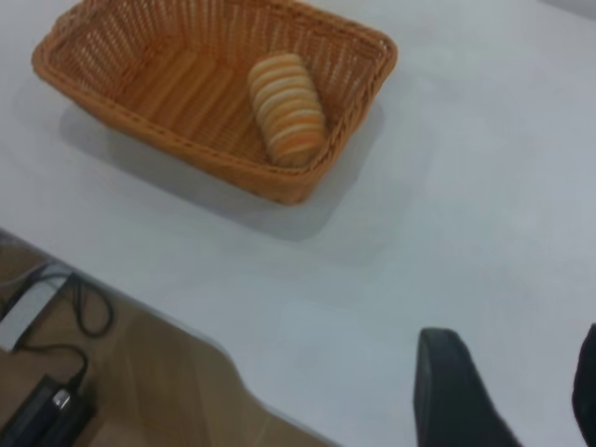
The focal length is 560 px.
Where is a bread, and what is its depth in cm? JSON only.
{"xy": [284, 110], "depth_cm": 52.0}
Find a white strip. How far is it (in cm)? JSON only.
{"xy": [23, 312], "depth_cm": 138.4}
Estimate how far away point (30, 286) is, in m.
1.418
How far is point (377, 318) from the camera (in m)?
0.490
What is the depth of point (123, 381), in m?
1.331
